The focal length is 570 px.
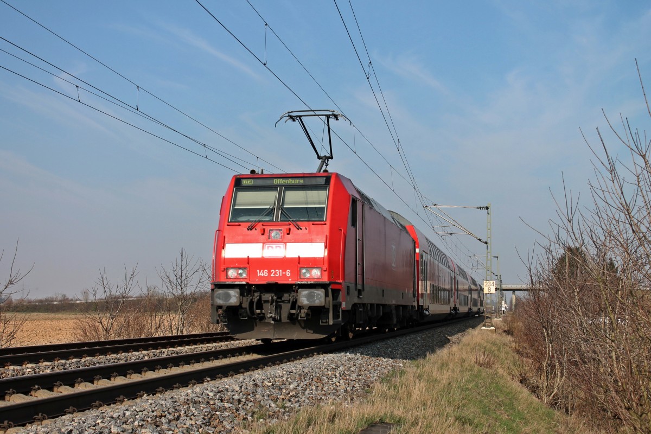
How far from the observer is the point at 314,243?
36.7 ft

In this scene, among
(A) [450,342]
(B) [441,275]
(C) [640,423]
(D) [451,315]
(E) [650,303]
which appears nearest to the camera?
(E) [650,303]

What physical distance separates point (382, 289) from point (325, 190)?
4.46 metres

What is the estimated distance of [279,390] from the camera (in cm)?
752

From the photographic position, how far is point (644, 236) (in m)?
5.48

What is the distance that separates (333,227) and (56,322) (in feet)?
119

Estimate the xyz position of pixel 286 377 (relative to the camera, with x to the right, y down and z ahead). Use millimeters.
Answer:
(-578, 2357, 8359)

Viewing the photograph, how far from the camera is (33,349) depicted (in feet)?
36.7

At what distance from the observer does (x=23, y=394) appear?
6.74 metres

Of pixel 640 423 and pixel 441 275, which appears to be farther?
pixel 441 275

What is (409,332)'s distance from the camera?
2052 centimetres

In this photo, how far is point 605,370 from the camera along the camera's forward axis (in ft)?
24.6

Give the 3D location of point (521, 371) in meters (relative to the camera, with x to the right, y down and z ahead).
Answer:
(5.00, 3.95, 14.49)

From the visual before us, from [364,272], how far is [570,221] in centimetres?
601

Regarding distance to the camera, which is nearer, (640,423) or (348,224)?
(640,423)

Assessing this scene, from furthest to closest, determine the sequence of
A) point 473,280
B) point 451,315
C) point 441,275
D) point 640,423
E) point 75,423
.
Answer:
point 473,280 → point 451,315 → point 441,275 → point 640,423 → point 75,423

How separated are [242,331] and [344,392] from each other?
12.4ft

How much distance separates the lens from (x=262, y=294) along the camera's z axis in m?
11.1

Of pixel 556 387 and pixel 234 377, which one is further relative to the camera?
pixel 556 387

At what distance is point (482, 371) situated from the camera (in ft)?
40.3

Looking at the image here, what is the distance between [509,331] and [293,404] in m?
27.6

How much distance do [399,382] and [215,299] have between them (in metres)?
3.98

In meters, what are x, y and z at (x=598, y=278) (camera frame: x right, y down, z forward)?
(3.23, 0.72, 6.73)
